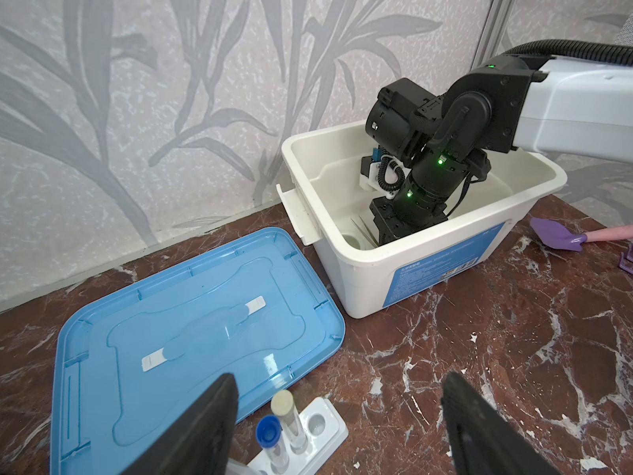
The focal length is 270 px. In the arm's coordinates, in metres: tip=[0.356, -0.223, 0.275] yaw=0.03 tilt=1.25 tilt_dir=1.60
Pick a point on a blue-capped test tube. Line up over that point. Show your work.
Blue-capped test tube: at (269, 436)
Going straight down, the gripper lands: below the picture
Error right in the picture ≈ -0.043 m
Error up in the picture ≈ 0.006 m
Picture right, in the arm's axes = (cos(yaw), sin(yaw)) = (cos(0.03), sin(0.03)) = (1.000, 0.030)
Picture up, in the arm's axes = (-sin(yaw), cos(yaw)) = (-0.030, 1.000)
Move = error right × picture right + error up × picture up = -0.043 × (1.000, 0.030) + 0.006 × (-0.030, 1.000) = (-0.043, 0.005) m
Goal = tip + move = (0.356, -0.223) + (-0.043, 0.005) = (0.313, -0.218) m
Length of the move = √((-0.043)² + 0.005²) = 0.043 m
Lined up before moving (within 0.02 m)? 0.043 ≥ 0.02, so no
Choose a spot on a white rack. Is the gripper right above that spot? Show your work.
White rack: at (323, 428)
Going straight down, the gripper lands: below the picture
Error right in the picture ≈ -0.012 m
Error up in the picture ≈ 0.032 m
Picture right, in the arm's axes = (cos(yaw), sin(yaw)) = (cos(0.03), sin(0.03)) = (1.000, 0.030)
Picture up, in the arm's axes = (-sin(yaw), cos(yaw)) = (-0.030, 1.000)
Move = error right × picture right + error up × picture up = -0.012 × (1.000, 0.030) + 0.032 × (-0.030, 1.000) = (-0.013, 0.032) m
Goal = tip + move = (0.356, -0.223) + (-0.013, 0.032) = (0.343, -0.191) m
Length of the move = √((-0.013)² + 0.032²) = 0.035 m
Lined up (within 0.02 m)? 0.035 ≥ 0.02, so no
